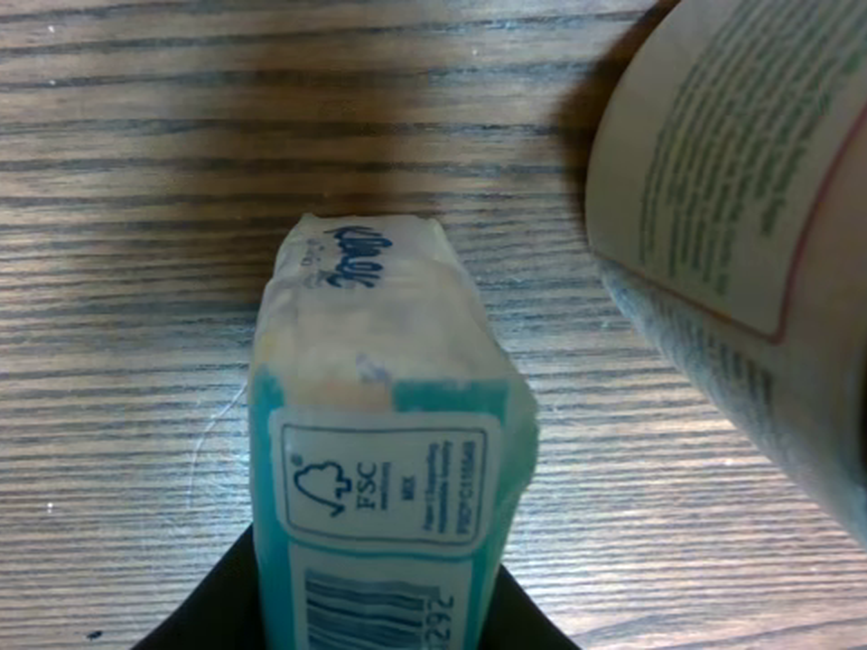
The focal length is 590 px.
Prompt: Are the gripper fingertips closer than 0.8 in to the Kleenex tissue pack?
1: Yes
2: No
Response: 2

